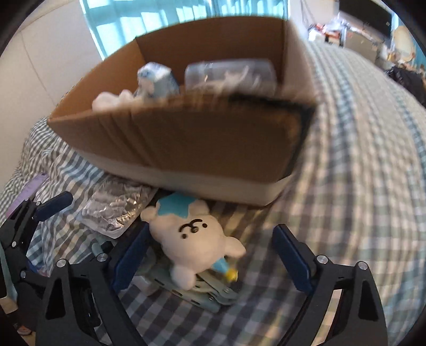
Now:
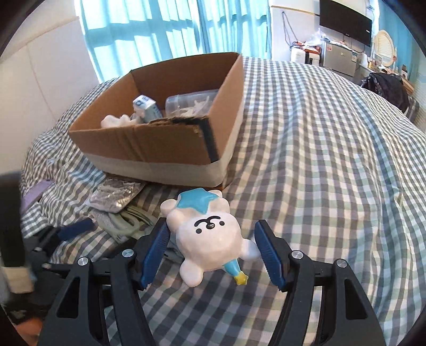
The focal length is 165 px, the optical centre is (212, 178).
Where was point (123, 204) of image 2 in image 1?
[127, 223]
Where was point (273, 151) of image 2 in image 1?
[330, 151]
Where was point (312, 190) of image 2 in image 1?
[377, 213]
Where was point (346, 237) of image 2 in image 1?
[401, 271]
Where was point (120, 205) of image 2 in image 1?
[121, 225]
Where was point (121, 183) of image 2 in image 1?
[122, 188]
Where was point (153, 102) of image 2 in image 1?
[167, 72]
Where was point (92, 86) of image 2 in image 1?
[95, 65]
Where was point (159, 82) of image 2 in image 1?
[174, 50]
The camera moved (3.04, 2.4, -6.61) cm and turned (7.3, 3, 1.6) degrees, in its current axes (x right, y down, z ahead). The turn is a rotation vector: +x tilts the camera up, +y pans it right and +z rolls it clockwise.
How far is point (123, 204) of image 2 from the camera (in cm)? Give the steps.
Match in image 1: (127, 223)
Lens distortion: too large to triangulate
Estimated depth ≈ 17.7 cm
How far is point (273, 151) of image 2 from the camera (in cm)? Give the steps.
Match in image 1: (330, 151)
Lens distortion: too large to triangulate
Estimated depth ≈ 20.6 cm
